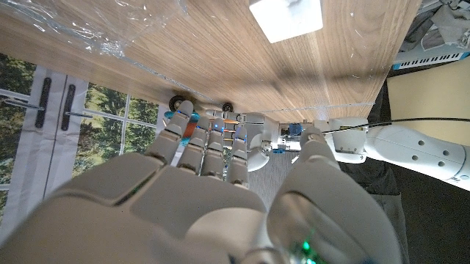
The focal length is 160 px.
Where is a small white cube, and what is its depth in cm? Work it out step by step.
Location: (286, 17)
Opposite edges: (257, 21), (322, 21)
Apparent span = 322 − 257 = 65 px
True span ≈ 6.0 cm
Distance from the camera = focal length × true span ÷ apparent span = 160 × 6.0 ÷ 65 = 14.8 cm
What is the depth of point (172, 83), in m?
0.461
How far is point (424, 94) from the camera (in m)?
1.461
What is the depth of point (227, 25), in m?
0.237
